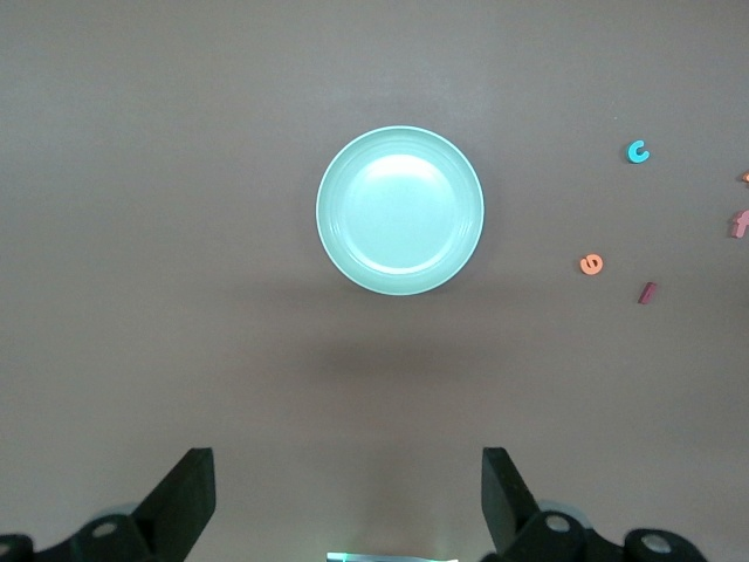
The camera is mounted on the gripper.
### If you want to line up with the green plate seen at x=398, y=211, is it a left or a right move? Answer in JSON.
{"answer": "right"}

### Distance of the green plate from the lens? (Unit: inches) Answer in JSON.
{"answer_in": 21.8}

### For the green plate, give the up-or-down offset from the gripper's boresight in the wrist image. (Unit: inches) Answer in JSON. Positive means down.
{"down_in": -4.7}

